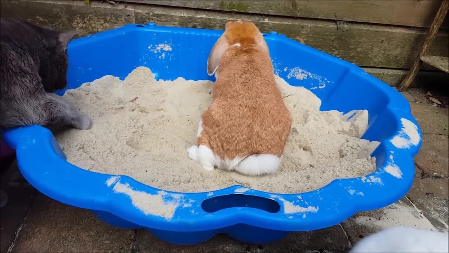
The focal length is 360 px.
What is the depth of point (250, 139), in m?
0.784
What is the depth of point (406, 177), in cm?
70.4
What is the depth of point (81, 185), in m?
0.635
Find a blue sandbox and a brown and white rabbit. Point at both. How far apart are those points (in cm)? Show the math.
Blue sandbox: at (233, 200), depth ≈ 67.8 cm
Brown and white rabbit: at (242, 107), depth ≈ 81.0 cm
Difference in the image plane ≈ 18.4 cm
Depth difference = 81.0 − 67.8 = 13.2 cm
Straight-line distance = √(difference in the image plane² + depth difference²) = √(18.4² + 13.2²) = 22.6 cm
